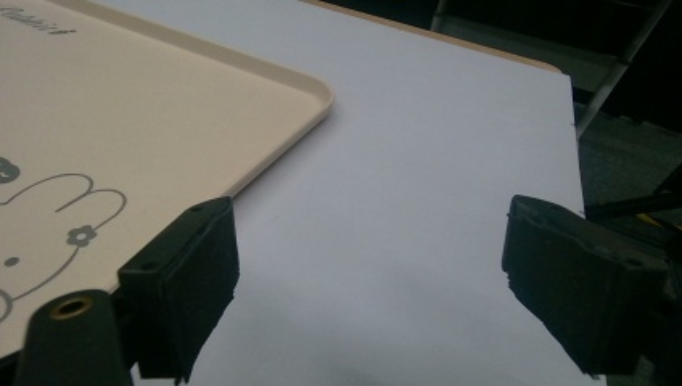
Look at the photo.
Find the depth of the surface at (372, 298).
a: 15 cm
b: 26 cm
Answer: a
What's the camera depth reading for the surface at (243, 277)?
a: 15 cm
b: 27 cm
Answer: a
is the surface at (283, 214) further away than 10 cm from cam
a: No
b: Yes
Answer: b
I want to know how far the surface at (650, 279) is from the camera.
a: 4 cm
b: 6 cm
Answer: b
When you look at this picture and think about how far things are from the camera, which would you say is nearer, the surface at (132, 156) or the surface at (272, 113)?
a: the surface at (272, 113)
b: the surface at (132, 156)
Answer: b
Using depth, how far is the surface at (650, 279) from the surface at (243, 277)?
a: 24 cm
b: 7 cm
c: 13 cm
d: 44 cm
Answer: c
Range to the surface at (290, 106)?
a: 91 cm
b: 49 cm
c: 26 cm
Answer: c
